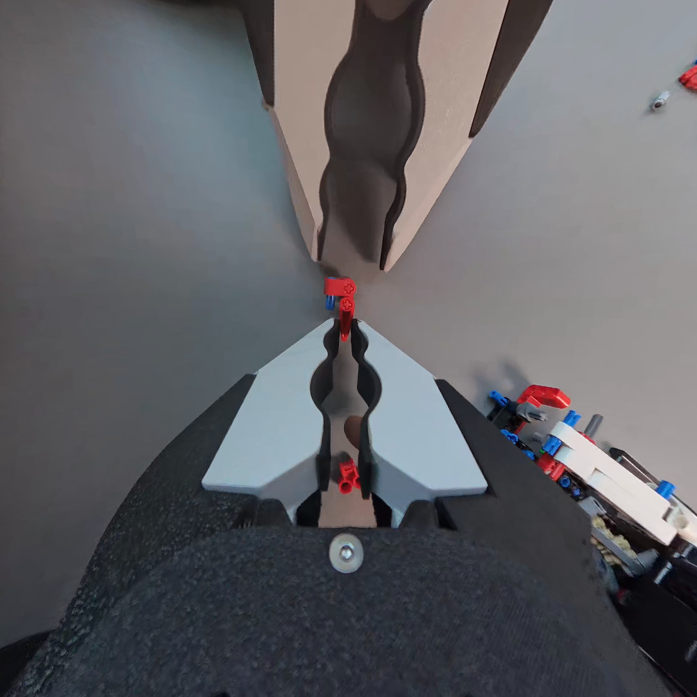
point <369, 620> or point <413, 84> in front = point <369, 620>
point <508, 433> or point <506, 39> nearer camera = point <506, 39>
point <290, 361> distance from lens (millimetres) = 102
